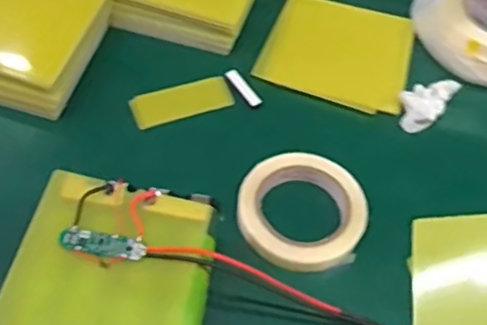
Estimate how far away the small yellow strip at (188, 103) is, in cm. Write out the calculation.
Opposite edges: (132, 115), (229, 88)
Actual size ≈ 10.8 cm
Size in the image = √((229 − 132)² + (115 − 88)²) = 101 px
Focal length ≈ 610 px
Depth = focal length × actual size / size in the image = 610 × 10.8 / 101 = 65.2 cm
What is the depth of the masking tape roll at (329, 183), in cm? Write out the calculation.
Opposite edges: (235, 212), (369, 212)
Actual size ≈ 12.2 cm
Size in the image = 369 − 235 = 134 px
Depth = focal length × actual size / size in the image = 610 × 12.2 / 134 = 55.5 cm
